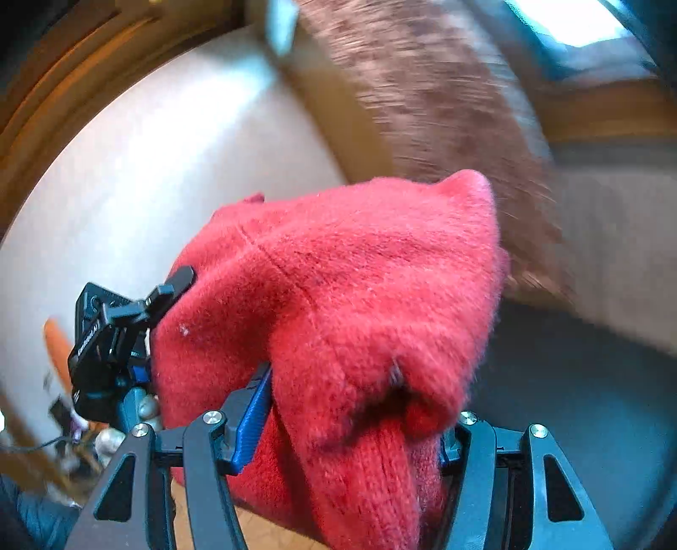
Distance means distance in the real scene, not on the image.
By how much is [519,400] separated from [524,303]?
281 mm

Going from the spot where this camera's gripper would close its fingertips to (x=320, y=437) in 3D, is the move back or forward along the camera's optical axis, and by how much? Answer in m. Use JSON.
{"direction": "back", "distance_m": 0.056}

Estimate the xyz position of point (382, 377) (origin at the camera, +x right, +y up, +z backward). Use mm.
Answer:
(13, -26, -72)

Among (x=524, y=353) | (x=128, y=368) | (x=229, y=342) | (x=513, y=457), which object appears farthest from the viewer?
(x=524, y=353)

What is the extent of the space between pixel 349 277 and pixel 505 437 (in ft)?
0.277

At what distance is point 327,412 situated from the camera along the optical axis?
7.4 centimetres

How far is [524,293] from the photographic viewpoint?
486 mm

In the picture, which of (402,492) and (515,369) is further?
(515,369)

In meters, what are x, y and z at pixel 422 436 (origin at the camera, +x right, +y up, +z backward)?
(0.027, -0.047, -0.070)

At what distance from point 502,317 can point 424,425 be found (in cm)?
55.0

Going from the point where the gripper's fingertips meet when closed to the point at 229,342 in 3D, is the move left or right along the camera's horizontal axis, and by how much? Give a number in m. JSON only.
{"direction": "left", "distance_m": 0.057}

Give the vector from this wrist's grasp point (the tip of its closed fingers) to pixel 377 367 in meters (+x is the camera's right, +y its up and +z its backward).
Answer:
(0.011, 0.014, 0.056)

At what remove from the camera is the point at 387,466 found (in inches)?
2.62

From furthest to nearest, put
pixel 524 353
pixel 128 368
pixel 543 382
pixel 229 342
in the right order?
pixel 524 353
pixel 543 382
pixel 128 368
pixel 229 342

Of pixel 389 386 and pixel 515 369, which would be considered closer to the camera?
pixel 389 386

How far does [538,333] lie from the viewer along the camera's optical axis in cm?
38.4

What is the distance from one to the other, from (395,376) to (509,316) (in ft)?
1.812

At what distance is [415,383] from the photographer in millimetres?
69

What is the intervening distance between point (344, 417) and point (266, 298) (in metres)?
0.061

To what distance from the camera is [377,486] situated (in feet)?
0.208

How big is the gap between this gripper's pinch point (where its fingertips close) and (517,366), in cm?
40.1

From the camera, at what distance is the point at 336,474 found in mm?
70

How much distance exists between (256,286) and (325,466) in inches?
3.15

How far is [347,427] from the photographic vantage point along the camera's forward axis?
73 mm

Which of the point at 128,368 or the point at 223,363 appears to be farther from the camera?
the point at 128,368

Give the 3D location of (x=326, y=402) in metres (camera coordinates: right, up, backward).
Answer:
(-0.003, -0.035, -0.075)

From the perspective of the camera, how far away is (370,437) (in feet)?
0.240
